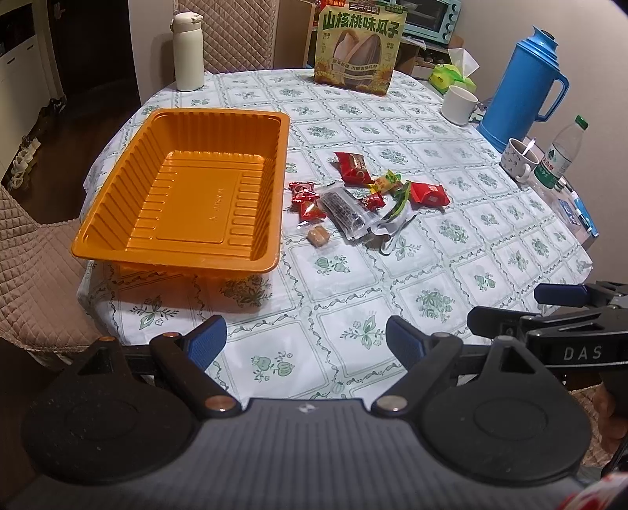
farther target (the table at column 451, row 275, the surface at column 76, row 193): The surface at column 76, row 193.
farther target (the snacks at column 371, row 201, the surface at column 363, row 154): The surface at column 363, row 154.
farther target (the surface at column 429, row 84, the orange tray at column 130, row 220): The surface at column 429, row 84.
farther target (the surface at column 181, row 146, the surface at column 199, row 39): The surface at column 199, row 39.
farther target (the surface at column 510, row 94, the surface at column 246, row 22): The surface at column 246, row 22.
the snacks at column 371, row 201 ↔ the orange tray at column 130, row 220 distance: 0.31 meters.
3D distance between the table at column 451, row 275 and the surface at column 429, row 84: 0.78 meters.
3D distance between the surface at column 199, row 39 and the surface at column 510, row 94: 0.72 meters.
